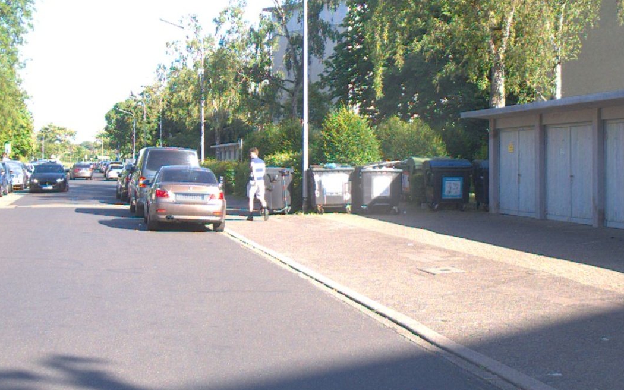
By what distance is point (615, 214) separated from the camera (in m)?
21.4

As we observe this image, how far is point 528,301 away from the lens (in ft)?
35.8

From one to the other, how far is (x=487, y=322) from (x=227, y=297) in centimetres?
314

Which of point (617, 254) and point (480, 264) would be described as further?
point (617, 254)

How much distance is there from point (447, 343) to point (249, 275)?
5.23 metres

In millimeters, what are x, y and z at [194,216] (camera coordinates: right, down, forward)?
(-2661, 453, 21530)

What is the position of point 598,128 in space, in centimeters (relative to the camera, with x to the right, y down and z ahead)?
(625, -139, 2125)

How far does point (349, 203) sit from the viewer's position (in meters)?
27.0

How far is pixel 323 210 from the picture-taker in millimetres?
27944

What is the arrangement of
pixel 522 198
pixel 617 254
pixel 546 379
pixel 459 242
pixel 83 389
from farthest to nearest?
pixel 522 198, pixel 459 242, pixel 617 254, pixel 546 379, pixel 83 389

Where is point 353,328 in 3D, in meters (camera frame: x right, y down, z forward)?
(0.40, 1.24, 9.46)

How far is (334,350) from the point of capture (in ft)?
27.4

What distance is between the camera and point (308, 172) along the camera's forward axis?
1080 inches

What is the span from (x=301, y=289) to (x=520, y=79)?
773 inches

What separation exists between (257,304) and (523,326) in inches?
117

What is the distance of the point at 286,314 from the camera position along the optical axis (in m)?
10.3

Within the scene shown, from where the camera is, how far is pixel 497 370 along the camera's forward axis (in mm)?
7632

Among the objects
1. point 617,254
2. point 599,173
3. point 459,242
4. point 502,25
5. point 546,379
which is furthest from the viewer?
point 502,25

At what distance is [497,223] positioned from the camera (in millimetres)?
23260

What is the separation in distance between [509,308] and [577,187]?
13.1 meters

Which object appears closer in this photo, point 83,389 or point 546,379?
point 83,389

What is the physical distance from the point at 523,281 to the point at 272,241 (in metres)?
7.90
